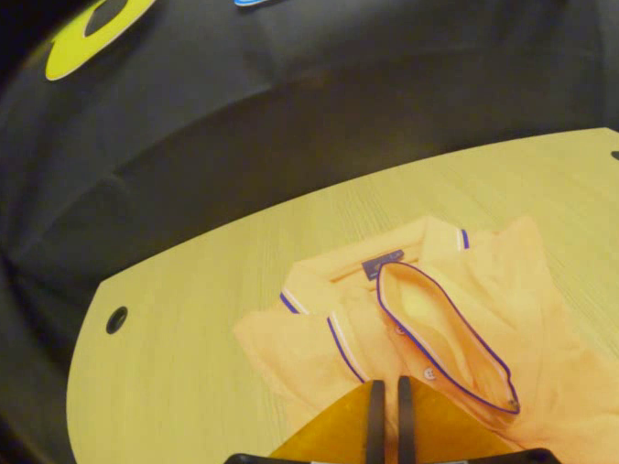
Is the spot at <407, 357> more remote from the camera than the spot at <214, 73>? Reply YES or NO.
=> NO
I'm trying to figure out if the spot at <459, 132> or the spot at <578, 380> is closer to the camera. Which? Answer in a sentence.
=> Between the spot at <459, 132> and the spot at <578, 380>, the lens is nearest to the spot at <578, 380>.
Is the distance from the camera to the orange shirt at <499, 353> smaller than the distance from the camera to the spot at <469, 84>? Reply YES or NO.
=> YES
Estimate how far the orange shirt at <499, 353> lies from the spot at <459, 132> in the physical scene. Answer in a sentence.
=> The spot at <459, 132> and the orange shirt at <499, 353> sit about 44.1 cm from each other.
